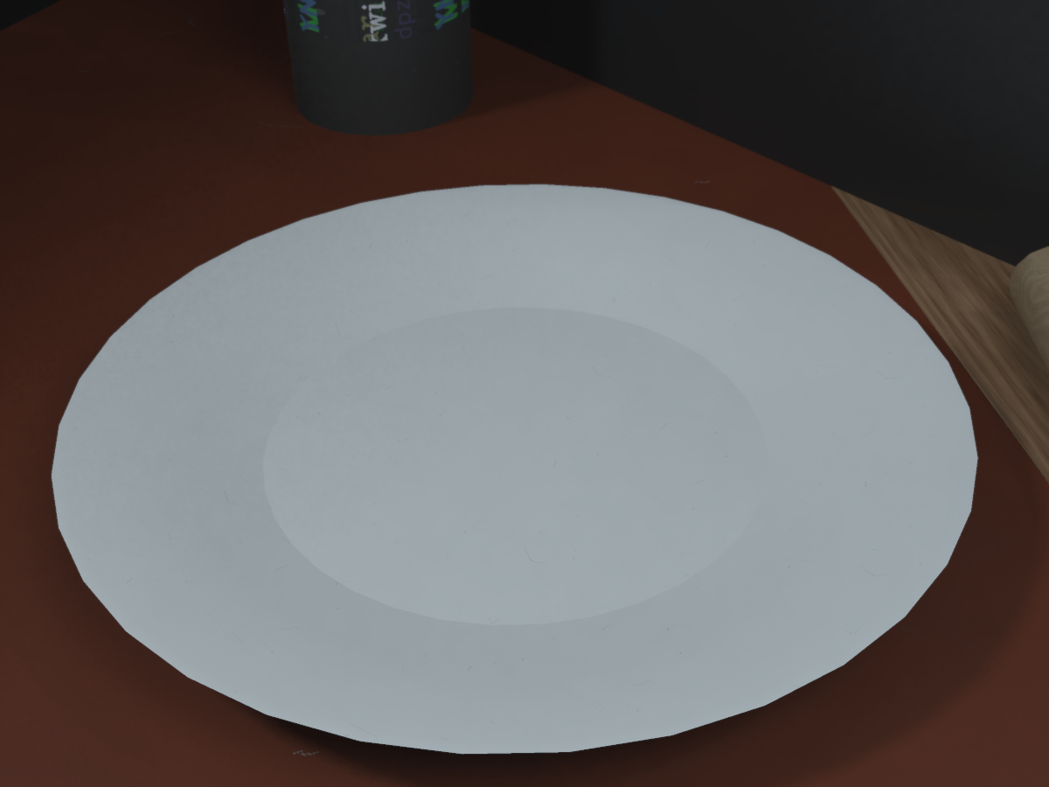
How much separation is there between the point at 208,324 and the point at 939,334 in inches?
8.96

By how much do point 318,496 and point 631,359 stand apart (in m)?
0.11

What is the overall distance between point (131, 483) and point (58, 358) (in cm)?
9.3

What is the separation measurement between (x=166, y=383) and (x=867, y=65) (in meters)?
0.26

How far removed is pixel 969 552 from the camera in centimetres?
34.3

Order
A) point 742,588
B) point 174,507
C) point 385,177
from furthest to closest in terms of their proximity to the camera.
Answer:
point 385,177 > point 174,507 > point 742,588

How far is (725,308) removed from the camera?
41.9 cm

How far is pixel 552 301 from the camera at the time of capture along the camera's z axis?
43.4 cm

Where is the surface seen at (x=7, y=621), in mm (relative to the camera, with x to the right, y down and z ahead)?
(-127, 56, 329)

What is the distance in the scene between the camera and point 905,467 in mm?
346

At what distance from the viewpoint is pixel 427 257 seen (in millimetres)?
443

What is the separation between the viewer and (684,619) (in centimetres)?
31.5

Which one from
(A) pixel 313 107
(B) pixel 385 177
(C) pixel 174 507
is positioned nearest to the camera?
(C) pixel 174 507

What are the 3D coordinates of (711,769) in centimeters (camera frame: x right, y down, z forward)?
(4.0, 8.1, 29.0)

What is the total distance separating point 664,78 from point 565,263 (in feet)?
0.47

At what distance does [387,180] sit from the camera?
1.687 ft

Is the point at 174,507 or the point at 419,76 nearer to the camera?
the point at 174,507

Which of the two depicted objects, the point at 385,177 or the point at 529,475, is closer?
the point at 529,475

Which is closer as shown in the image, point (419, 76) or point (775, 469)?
point (775, 469)

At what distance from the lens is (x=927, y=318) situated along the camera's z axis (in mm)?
431

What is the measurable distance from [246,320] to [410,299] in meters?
0.05

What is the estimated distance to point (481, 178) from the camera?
514 millimetres

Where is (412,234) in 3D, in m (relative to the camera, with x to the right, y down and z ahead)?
(-0.038, -0.053, 0.448)
